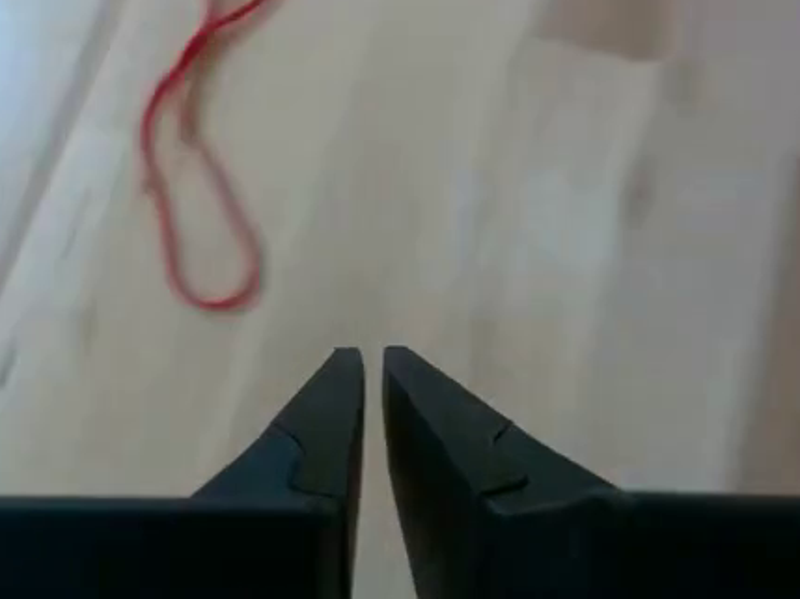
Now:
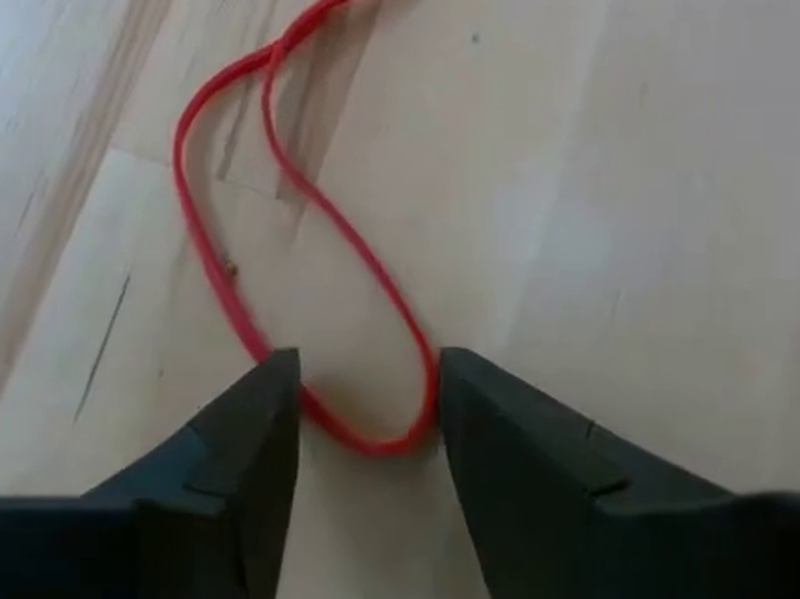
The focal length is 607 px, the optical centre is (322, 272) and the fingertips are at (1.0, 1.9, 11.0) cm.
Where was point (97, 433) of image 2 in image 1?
[61, 307]
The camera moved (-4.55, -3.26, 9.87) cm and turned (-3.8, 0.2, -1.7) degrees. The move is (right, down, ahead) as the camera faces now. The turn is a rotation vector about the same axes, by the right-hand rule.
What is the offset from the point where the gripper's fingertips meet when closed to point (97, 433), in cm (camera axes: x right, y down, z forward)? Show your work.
Match in image 1: (61, 307)
Lens distortion: small
With the camera's turn undone = (61, 307) rotated by (3.8, -0.2, 1.7) degrees = (58, 259)
Disparity in y = 259 - 433 = -174 px
Pixels from centre = 259 - 272 = -13 px
Depth = (focal length × move down - pixels from centre × move ahead) / disparity = (607 × (-3.26) - (-13) × 9.87) / (-174) = (-1978.82 - (-128.31)) / (-174) = -1850.51 / (-174) = 10.6 cm
Right of the camera = (x - centre x) × depth / focal length = (97 - 322) × 10.6 / 607 = -3.9 cm
Down from the camera = (y - centre y) × depth / focal length = (433 - 272) × 10.6 / 607 = 2.8 cm
From the fingertips = (right, down, depth) - fingertips = (-3.9, 2.8, 10.6) - (1.0, 1.9, 11.0) = (-4.9, 0.9, -0.4) cm
Between the fingers? maybe
